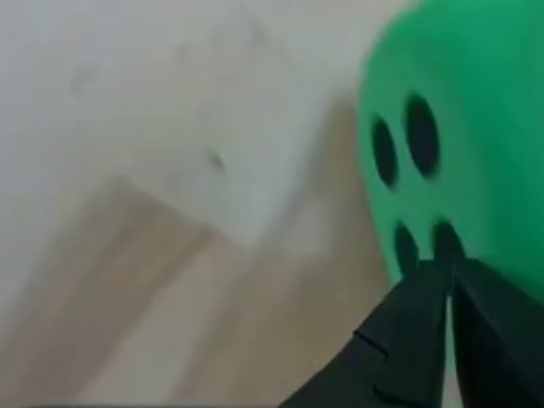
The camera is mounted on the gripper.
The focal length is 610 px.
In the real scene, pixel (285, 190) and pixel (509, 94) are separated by 8.3 cm, point to point.
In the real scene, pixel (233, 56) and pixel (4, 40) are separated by 5.6 cm, point to point.
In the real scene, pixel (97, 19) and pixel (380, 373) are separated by 13.5 cm, point to point.
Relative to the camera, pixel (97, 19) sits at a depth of 16.7 cm.
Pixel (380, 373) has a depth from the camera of 6.4 cm.
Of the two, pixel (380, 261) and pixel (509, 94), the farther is pixel (380, 261).
